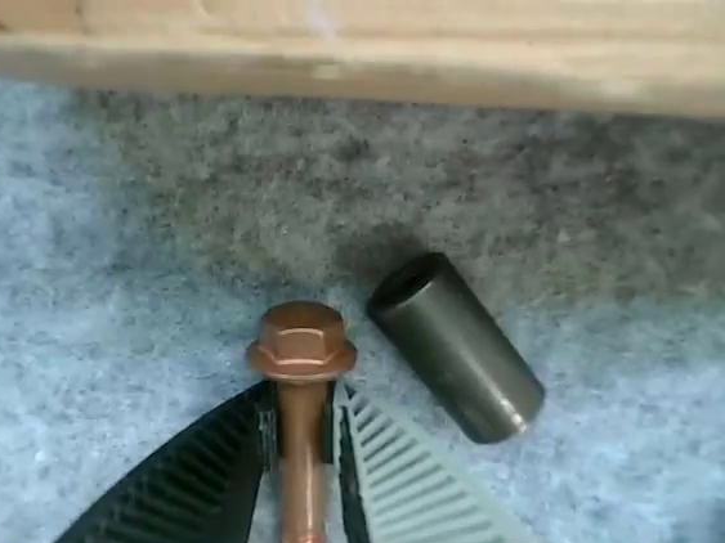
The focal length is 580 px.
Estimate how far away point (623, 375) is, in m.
0.11
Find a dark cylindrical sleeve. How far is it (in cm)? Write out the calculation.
Location: (457, 348)
Edge pixels: (394, 270), (525, 429)
Size in the image = sqrt((525 - 394)**2 + (429 - 270)**2) = 206 px
True size ~ 3.7 cm
Distance = focal length * true size / size in the image = 580 * 3.7 / 206 = 10.4 cm
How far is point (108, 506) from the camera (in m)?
0.09
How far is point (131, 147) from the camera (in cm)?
9.6
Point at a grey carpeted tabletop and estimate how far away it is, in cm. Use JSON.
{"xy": [56, 322], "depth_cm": 10.9}
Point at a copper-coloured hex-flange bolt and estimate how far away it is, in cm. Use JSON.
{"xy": [300, 350], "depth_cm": 10.0}
